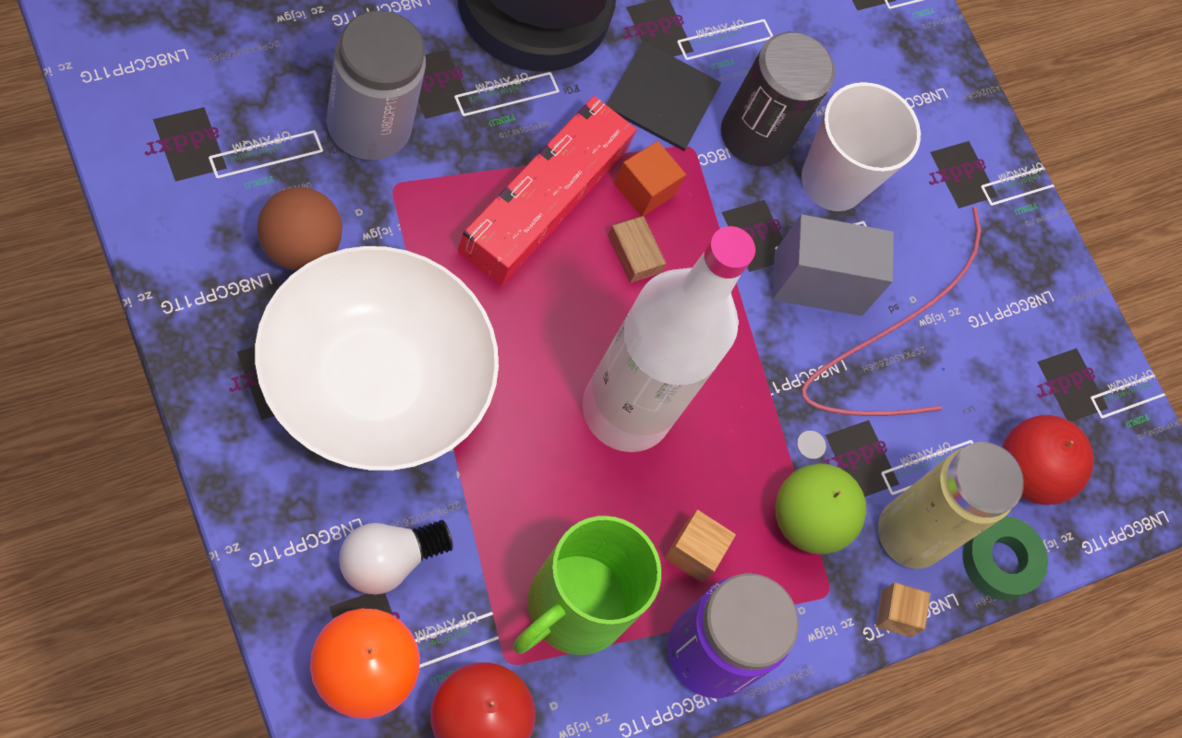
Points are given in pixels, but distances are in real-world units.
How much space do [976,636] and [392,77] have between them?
143.6 centimetres

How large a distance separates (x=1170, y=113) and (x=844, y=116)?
1.580 m

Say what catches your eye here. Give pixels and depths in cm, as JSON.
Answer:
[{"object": "jar", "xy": [951, 505], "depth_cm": 122.9}]

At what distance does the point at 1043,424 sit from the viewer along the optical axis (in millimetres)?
1356

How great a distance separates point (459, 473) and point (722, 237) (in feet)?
1.101

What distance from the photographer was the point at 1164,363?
2.612 meters

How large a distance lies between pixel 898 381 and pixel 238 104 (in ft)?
1.982

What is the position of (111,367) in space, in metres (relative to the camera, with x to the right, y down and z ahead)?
(-0.653, -0.002, 2.250)

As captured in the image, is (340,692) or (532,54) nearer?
(340,692)

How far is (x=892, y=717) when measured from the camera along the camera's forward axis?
7.538 ft

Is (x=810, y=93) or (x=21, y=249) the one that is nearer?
(x=810, y=93)

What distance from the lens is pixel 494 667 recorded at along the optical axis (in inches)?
46.89

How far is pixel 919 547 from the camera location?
1.303 metres

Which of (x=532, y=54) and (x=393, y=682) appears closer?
(x=393, y=682)

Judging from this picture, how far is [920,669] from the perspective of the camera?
7.654 feet

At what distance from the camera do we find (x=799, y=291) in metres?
1.399

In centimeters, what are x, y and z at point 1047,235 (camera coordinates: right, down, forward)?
(41.5, -12.1, 150.3)

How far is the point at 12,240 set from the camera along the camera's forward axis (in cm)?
228.9
